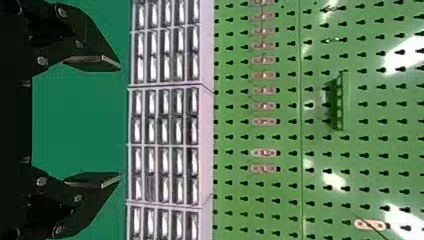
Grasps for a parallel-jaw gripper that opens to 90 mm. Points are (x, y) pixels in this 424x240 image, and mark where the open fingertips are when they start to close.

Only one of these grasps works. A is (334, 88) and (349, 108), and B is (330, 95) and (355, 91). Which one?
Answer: B

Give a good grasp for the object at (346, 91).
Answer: [[329, 103], [354, 108]]

